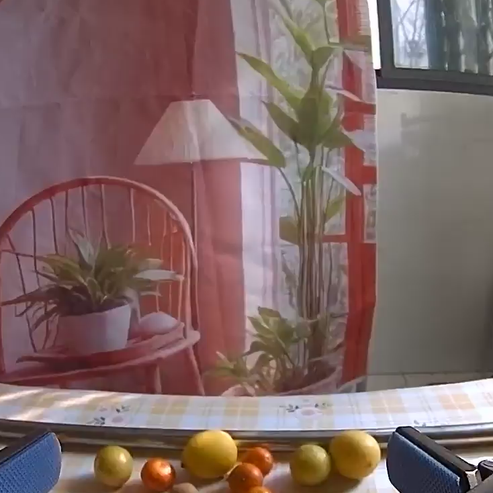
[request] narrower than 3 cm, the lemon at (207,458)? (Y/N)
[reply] N
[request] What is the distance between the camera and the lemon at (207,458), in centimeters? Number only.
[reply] 55.0
